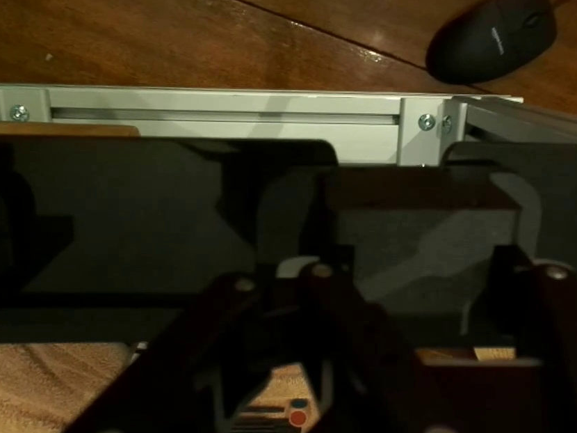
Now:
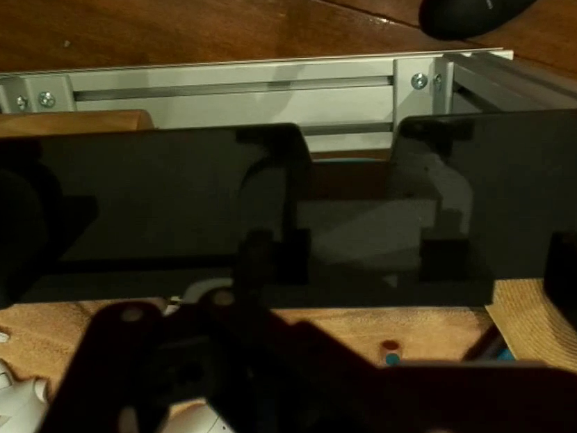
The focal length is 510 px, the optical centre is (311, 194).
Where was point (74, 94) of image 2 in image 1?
[52, 110]
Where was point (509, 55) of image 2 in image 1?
[521, 102]
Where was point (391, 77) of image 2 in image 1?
[397, 116]
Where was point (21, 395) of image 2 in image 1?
out of view
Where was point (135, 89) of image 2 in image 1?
[122, 110]
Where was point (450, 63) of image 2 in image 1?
[463, 104]
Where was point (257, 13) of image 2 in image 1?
[259, 41]
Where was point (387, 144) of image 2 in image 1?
hidden
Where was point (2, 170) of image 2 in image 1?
out of view
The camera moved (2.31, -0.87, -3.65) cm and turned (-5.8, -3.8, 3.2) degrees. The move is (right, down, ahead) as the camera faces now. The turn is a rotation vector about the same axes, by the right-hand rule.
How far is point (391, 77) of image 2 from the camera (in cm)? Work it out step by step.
In image 1: (397, 116)
Lens distortion: small
Corrected for the turn = (397, 116) rotated by (5.8, 3.8, -3.2) degrees = (428, 55)
Shift in x = 428 − 391 = 37 px
Pixels from centre = 428 − 311 = 117 px
Depth = (focal length × move right − pixels from centre × move ahead) ÷ shift = (510 × 2.31 − 117 × (-3.65)) ÷ 37 = (1178.1 − (-427.05)) ÷ 37 = 1605.15 ÷ 37 = 43.4 cm
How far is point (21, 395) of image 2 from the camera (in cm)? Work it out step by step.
In image 1: out of view, so can't triangulate
Depth by eye ≈ 55.1 cm
